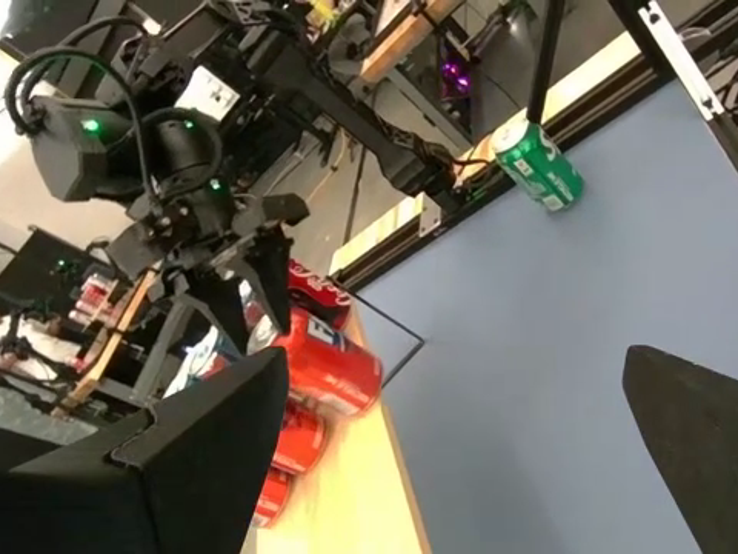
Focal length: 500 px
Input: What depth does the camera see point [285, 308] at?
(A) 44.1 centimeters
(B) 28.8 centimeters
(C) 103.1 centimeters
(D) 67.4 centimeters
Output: (A)
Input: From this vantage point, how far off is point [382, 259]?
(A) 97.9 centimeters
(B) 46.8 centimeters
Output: (A)
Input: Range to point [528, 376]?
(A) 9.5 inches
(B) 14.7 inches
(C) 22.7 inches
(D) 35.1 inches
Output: (C)
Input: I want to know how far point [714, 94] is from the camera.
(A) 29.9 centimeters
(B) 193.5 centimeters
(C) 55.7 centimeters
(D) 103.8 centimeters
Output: (C)
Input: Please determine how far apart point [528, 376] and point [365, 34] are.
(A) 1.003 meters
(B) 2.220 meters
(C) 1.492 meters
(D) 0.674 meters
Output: (D)
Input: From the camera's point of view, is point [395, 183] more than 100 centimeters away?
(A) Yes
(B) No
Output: (B)
